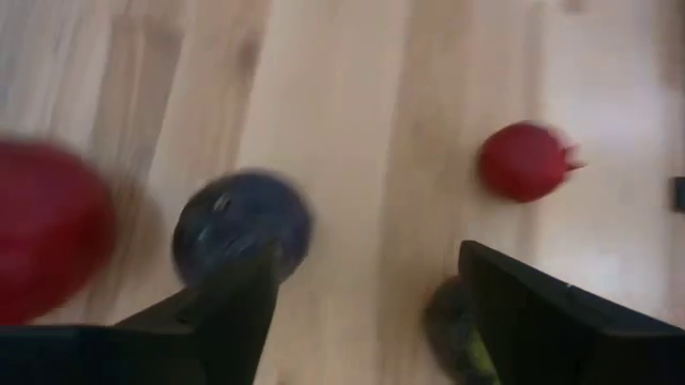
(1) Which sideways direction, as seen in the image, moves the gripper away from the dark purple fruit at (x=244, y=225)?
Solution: right
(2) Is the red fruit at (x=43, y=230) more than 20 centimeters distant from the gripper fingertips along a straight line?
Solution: no
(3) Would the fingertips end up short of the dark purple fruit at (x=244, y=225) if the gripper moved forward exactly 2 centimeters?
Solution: yes
